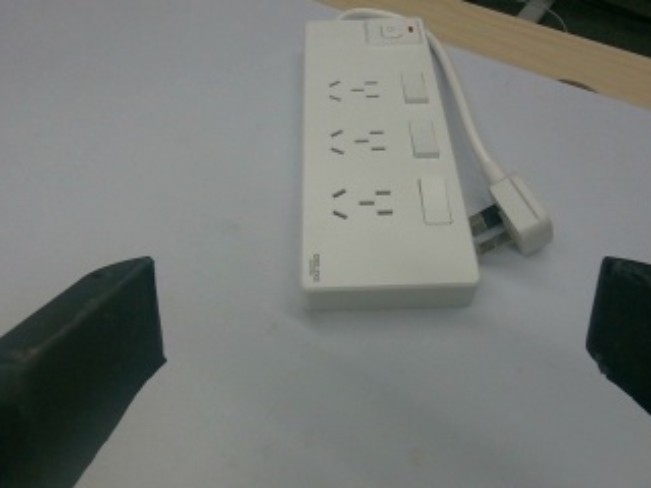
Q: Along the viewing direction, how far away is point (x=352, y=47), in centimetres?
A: 30.2 centimetres.
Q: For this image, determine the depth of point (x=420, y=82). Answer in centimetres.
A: 27.8 centimetres.
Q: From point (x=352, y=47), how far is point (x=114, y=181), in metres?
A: 0.180 metres.
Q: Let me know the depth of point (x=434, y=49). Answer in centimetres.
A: 32.6 centimetres.
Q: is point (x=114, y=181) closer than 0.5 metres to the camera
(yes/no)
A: Yes.
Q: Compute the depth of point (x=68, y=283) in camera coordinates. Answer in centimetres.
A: 24.1 centimetres.
